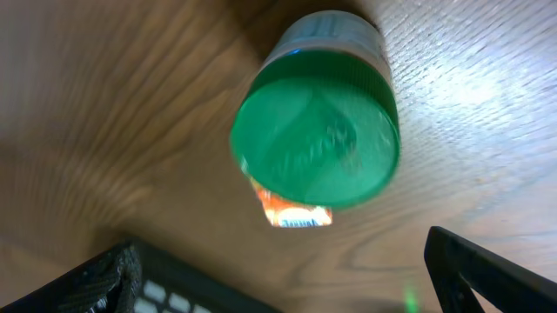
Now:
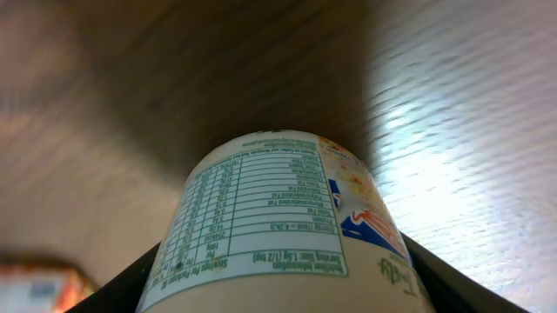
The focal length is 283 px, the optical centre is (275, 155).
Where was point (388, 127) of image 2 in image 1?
out of view
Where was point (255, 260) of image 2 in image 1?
out of view
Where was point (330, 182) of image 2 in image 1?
moved
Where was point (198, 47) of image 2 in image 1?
out of view
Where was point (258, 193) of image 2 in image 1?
out of view
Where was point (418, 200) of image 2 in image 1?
out of view
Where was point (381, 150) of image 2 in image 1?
out of view
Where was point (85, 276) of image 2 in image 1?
hidden
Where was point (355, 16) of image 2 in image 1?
out of view
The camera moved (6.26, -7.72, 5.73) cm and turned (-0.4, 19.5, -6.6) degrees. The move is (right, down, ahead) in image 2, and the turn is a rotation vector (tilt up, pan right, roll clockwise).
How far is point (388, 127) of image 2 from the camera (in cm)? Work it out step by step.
Same point in image 1: out of view, so can't triangulate
Depth ≈ 8.6 cm
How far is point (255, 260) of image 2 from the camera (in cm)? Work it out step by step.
Same point in image 1: out of view, so can't triangulate
Depth ≈ 5.3 cm
